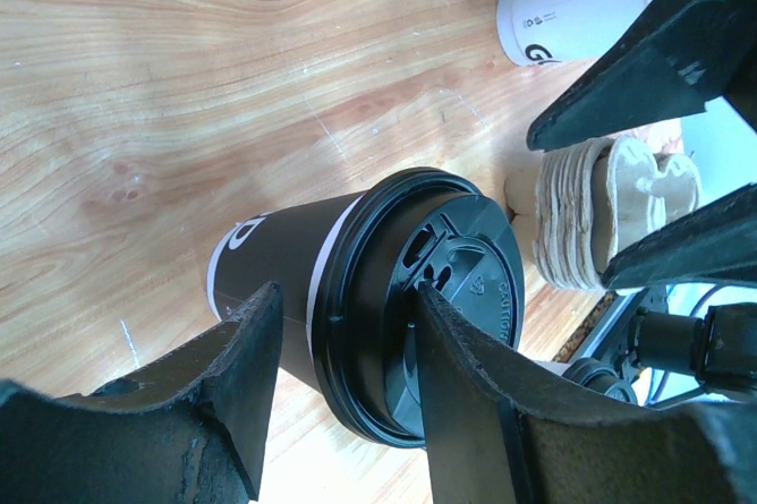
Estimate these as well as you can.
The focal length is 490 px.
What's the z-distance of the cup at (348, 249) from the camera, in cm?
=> 13.6
